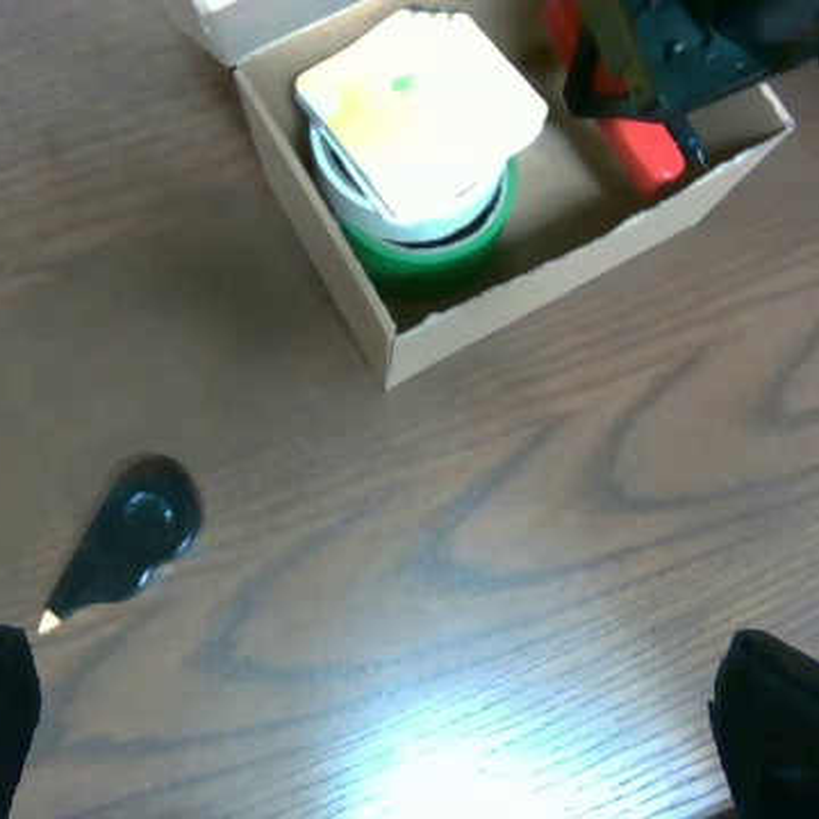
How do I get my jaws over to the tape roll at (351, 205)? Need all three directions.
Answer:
left by 0.007 m, up by 0.013 m, forward by 0.249 m
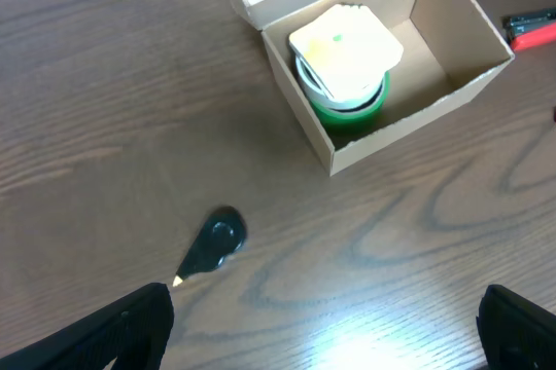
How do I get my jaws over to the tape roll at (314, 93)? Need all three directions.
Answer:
left by 0.007 m, up by 0.013 m, forward by 0.248 m
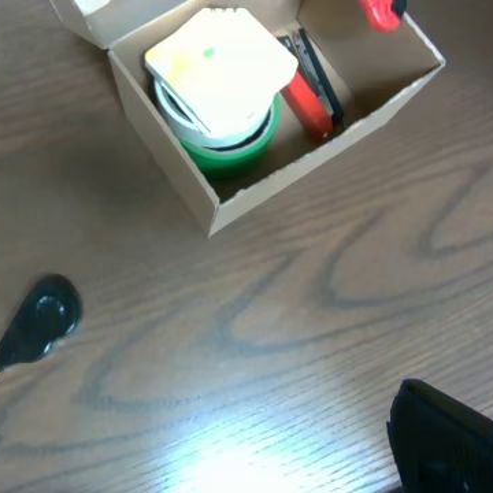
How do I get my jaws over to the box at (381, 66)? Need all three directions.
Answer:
right by 0.154 m, up by 0.048 m, forward by 0.299 m
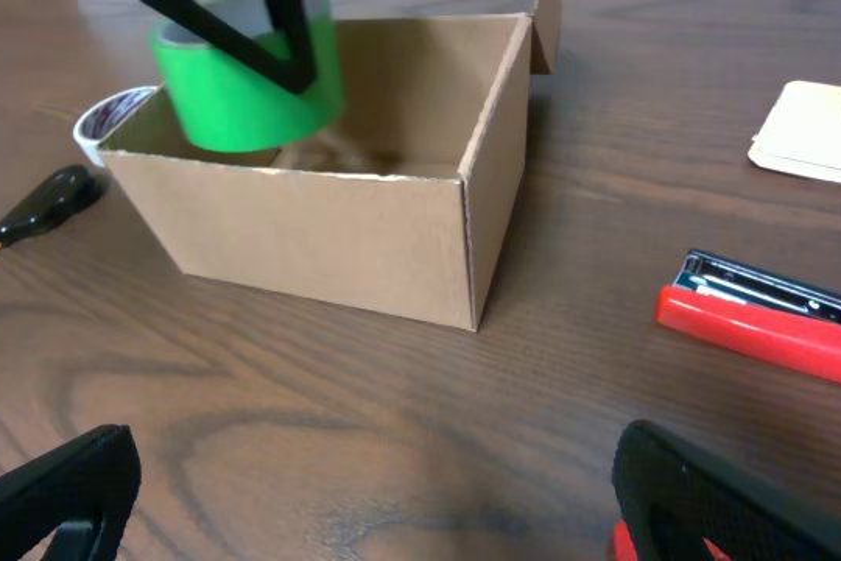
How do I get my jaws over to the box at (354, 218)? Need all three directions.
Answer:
left by 0.008 m, up by 0.005 m, forward by 0.133 m
